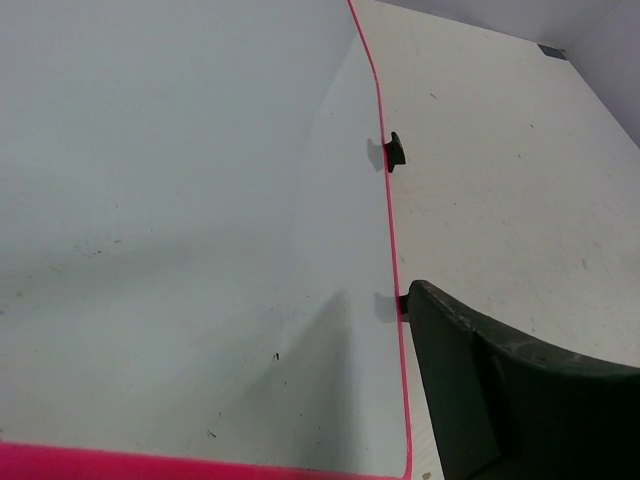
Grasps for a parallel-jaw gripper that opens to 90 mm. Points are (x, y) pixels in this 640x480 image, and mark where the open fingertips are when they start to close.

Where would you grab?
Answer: [[371, 138], [395, 185]]

